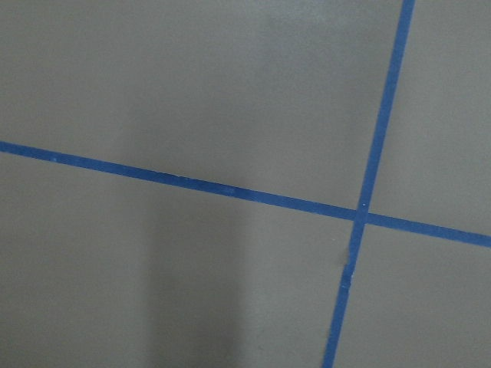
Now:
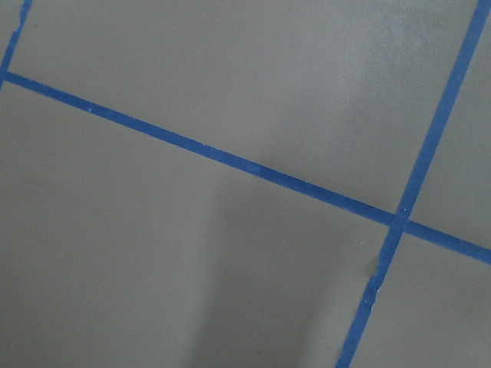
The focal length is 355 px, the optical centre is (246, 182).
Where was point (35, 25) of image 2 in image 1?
out of view
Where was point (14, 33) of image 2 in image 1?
out of view
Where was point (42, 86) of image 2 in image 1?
out of view
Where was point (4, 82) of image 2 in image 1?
out of view
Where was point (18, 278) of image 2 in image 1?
out of view
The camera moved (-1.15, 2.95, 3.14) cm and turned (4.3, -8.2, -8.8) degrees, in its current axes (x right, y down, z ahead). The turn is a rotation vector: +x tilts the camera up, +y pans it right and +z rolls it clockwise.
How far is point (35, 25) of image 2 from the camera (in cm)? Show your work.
Same point in image 1: out of view, so can't triangulate
Estimated depth ≈ 35.3 cm
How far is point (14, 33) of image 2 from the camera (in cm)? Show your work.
Same point in image 1: out of view, so can't triangulate
Estimated depth ≈ 35.8 cm
